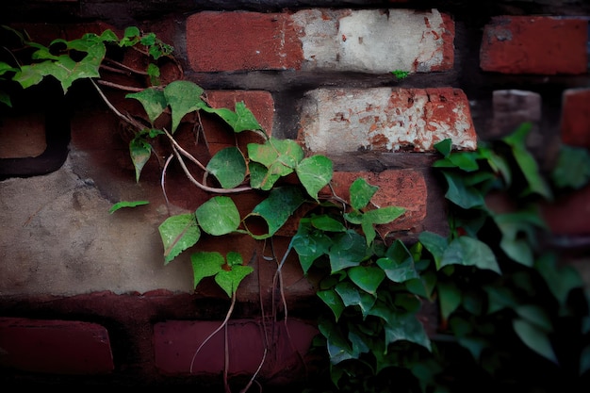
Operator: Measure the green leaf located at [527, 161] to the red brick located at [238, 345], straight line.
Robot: approx. 29.2 cm
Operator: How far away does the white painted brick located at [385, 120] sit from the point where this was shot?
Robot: approx. 39.1 cm
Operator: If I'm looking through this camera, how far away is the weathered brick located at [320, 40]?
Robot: approx. 38.6 cm
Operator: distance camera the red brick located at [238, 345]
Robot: approx. 40.6 cm
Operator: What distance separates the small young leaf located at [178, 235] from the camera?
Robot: approx. 37.8 cm
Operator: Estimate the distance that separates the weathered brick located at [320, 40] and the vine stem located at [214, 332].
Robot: approx. 26.2 cm
